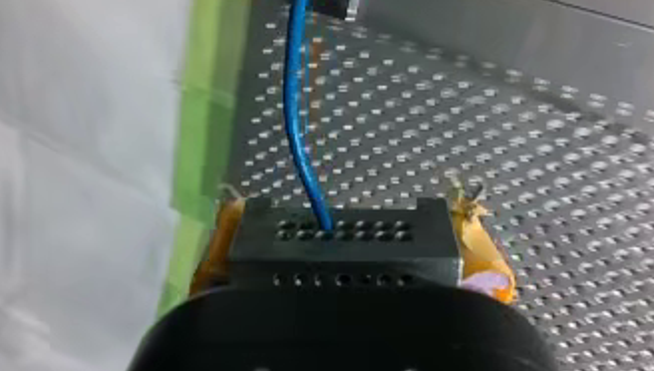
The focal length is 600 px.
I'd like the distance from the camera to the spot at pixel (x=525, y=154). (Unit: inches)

I'd say 18.8 inches.

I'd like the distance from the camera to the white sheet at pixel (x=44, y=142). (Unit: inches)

I'd say 26.0 inches.

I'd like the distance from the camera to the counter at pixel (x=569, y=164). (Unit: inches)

I'd say 18.4 inches.

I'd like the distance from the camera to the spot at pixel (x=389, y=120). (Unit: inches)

I'd say 19.9 inches.

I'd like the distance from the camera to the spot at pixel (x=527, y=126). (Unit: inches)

I'd say 18.5 inches.

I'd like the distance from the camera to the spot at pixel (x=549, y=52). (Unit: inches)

I'd say 17.6 inches.

